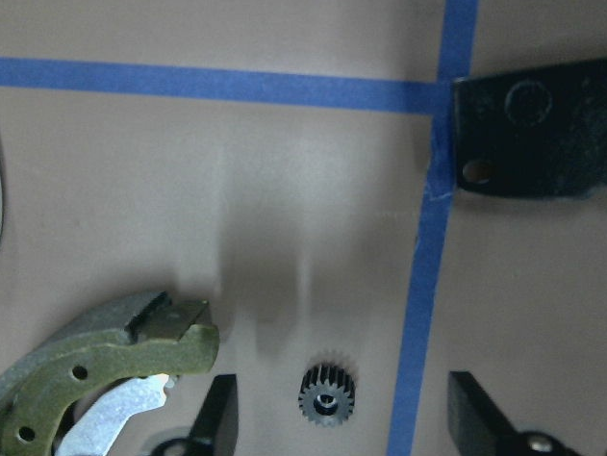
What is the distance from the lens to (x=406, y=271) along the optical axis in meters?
0.163

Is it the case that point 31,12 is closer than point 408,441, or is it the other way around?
point 31,12

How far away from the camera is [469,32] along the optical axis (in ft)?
0.458

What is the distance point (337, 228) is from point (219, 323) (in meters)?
0.061

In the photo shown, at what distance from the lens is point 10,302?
18.5 cm

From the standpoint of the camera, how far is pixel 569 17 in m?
0.136

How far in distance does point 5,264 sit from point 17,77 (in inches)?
2.92

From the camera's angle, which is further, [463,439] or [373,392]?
[373,392]

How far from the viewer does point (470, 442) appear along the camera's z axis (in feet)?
0.418

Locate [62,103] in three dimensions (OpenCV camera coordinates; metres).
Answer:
(-0.086, -0.045, 0.160)

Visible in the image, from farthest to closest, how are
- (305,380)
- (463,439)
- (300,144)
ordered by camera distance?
(305,380) → (300,144) → (463,439)

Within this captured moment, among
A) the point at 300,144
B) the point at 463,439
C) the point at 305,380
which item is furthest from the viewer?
the point at 305,380

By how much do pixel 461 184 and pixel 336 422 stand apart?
101 mm

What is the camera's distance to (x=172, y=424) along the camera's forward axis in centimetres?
19.4

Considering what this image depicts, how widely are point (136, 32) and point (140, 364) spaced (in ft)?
0.384

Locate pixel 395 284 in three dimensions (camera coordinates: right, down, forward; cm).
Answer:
(3.4, 2.1, 16.5)

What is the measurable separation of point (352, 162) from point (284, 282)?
52 millimetres

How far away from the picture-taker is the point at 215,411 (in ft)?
0.411

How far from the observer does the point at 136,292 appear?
7.00 inches

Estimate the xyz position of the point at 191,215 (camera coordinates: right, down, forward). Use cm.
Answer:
(-4.2, -0.4, 16.6)

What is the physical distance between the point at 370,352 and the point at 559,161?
9.5cm

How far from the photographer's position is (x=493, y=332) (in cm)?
16.6

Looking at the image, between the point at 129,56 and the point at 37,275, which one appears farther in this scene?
the point at 37,275
